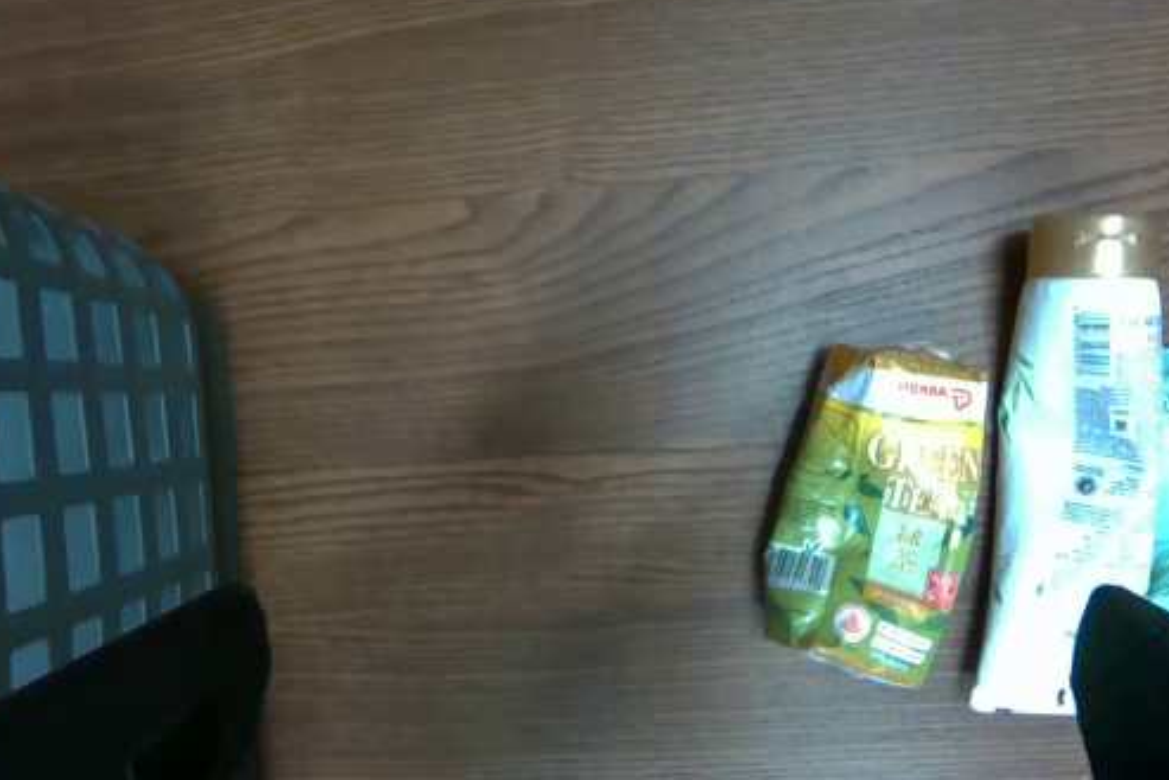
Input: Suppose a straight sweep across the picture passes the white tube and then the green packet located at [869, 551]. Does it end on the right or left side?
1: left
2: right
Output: 1: left
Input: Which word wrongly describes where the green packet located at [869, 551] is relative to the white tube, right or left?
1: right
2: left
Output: 1: right
